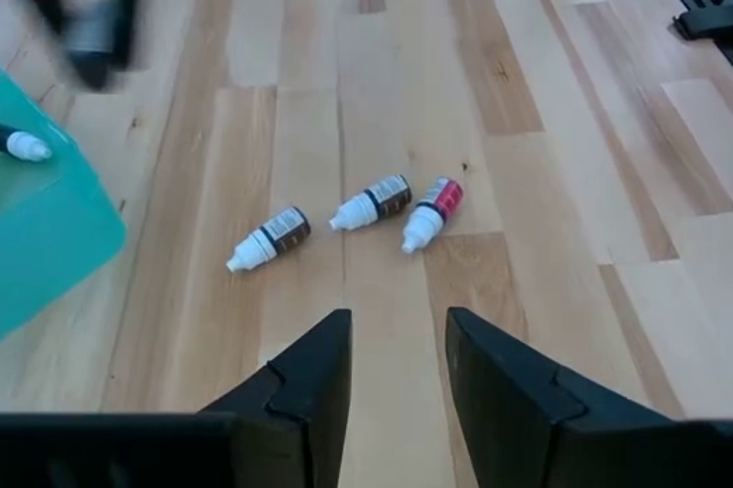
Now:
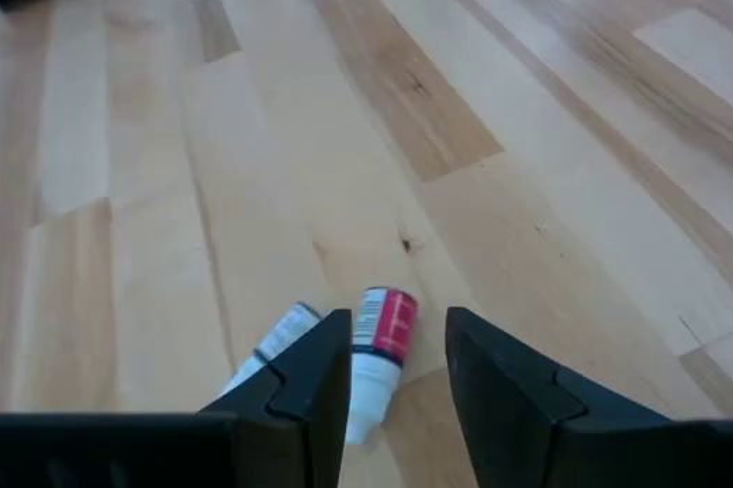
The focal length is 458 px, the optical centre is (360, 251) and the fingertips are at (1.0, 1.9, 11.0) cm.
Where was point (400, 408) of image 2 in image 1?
[435, 246]
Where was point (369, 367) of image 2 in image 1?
[427, 212]
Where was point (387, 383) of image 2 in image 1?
[435, 226]
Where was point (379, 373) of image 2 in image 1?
[432, 218]
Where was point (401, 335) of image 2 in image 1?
[450, 205]
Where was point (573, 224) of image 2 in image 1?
[569, 185]
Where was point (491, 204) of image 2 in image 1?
[525, 160]
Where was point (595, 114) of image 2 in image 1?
[611, 127]
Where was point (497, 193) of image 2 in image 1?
[530, 155]
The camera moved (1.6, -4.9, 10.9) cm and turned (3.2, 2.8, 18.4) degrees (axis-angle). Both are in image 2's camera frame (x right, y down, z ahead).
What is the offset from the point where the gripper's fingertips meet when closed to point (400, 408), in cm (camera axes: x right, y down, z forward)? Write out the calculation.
Match in image 1: (435, 246)
Lens distortion: small
With the camera's turn undone = (435, 246) rotated by (-3.2, -2.8, -18.4) degrees = (411, 251)
Parallax in y = 251 − 408 = -157 px
Pixels from centre = 251 − 251 = 0 px
Depth = (focal length × move down − pixels from centre × move ahead) ÷ parallax = (458 × (-4.9) − 0 × 10.9) ÷ (-157) = (-2244.2 − 0) ÷ (-157) = -2244.2 ÷ (-157) = 14.3 cm
Right of the camera = (x − centre x) × depth ÷ focal length = (400 − 360) × 14.3 ÷ 458 = 1.2 cm
Down from the camera = (y − centre y) × depth ÷ focal length = (408 − 251) × 14.3 ÷ 458 = 4.9 cm
Offset = (right, down, depth) − fingertips = (1.2, 4.9, 14.3) − (1.0, 1.9, 11.0) = (0.2, 3.0, 3.3) cm
Between the fingers? no
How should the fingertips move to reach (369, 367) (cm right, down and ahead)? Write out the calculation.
Match in image 1: (427, 212)
Lens distortion: small
With the camera's turn undone = (427, 212) rotated by (-3.2, -2.8, -18.4) degrees = (393, 222)
Parallax in y = 222 − 367 = -145 px
Pixels from centre = 222 − 251 = -29 px
Depth = (focal length × move down − pixels from centre × move ahead) ÷ parallax = (458 × (-4.9) − (-29) × 10.9) ÷ (-145) = (-2244.2 − (-316.1)) ÷ (-145) = -1928.1 ÷ (-145) = 13.3 cm
Right of the camera = (x − centre x) × depth ÷ focal length = (369 − 360) × 13.3 ÷ 458 = 0.3 cm
Down from the camera = (y − centre y) × depth ÷ focal length = (367 − 251) × 13.3 ÷ 458 = 3.4 cm
Offset = (right, down, depth) − fingertips = (0.3, 3.4, 13.3) − (1.0, 1.9, 11.0) = (-0.7, 1.5, 2.3) cm
Between the fingers? no
